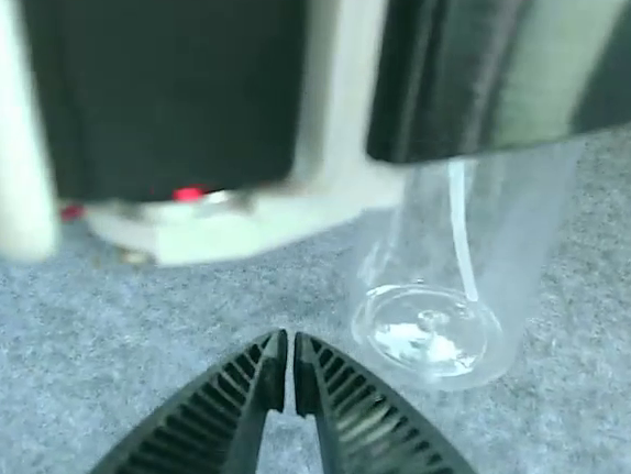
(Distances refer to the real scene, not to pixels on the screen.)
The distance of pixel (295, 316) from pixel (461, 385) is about 82 mm.
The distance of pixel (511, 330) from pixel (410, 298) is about 48 mm.
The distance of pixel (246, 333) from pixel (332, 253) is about 63 mm.
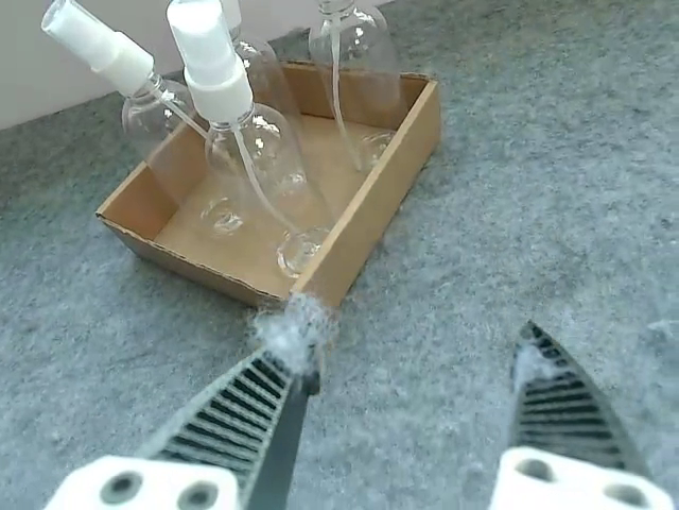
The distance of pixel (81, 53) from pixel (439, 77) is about 224 mm.
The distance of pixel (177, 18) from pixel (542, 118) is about 218 mm.
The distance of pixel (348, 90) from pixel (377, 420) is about 170 mm.
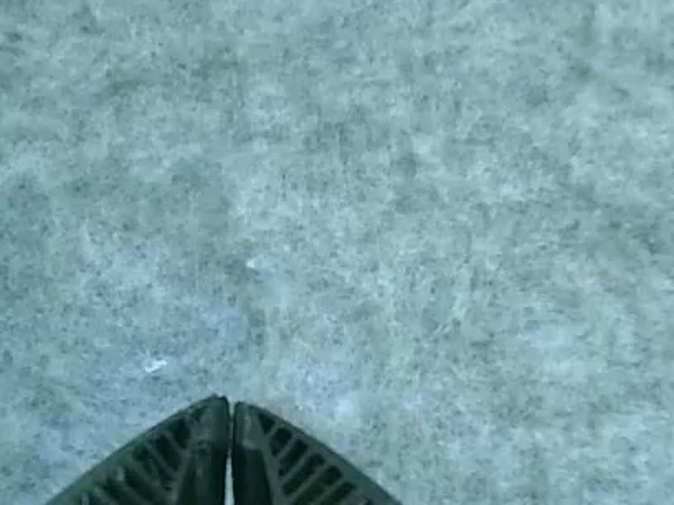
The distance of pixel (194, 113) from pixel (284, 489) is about 94 mm.
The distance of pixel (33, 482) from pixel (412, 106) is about 112 mm.
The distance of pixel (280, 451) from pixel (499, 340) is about 57 mm.
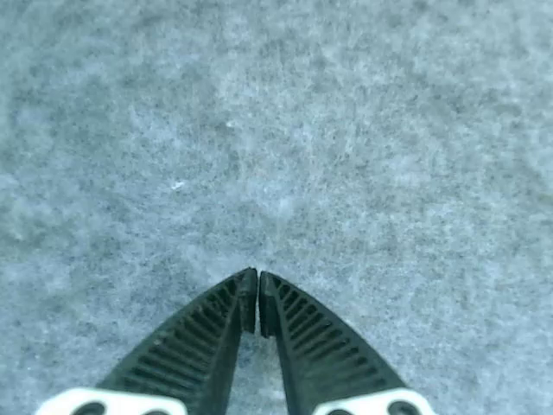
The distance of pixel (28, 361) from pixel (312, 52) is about 148 mm.
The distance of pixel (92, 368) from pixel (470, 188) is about 144 mm.
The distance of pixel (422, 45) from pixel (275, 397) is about 134 mm.
